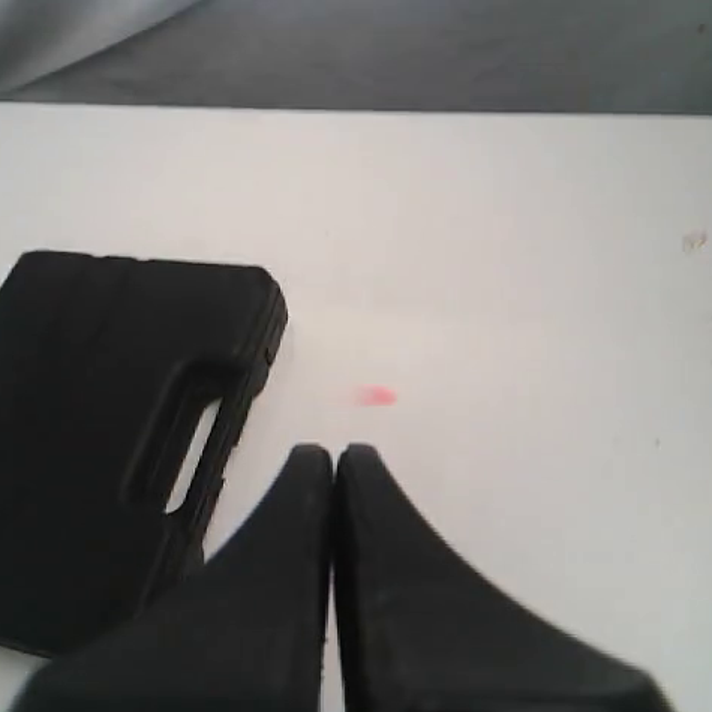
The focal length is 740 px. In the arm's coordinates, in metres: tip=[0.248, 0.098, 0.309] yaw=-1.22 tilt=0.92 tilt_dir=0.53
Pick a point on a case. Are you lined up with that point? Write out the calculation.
Case: at (72, 435)
Spot straight below the gripper: (451, 708)
Error right in the picture ≈ -0.229 m
Error up in the picture ≈ 0.157 m
Picture right, in the arm's axes = (cos(yaw), sin(yaw)) = (cos(-1.22), sin(-1.22)) = (0.344, -0.939)
Picture up, in the arm's axes = (-sin(yaw), cos(yaw)) = (0.939, 0.344)
Move = error right * picture right + error up * picture up = -0.229 * (0.344, -0.939) + 0.157 * (0.939, 0.344) = (0.069, 0.269) m
Goal = tip + move = (0.248, 0.098) + (0.069, 0.269) = (0.317, 0.367) m
Length of the move = sqrt(0.069^2 + 0.269^2) = 0.278 m
Lined up (within 0.02 m)? 0.278 >= 0.02, so no
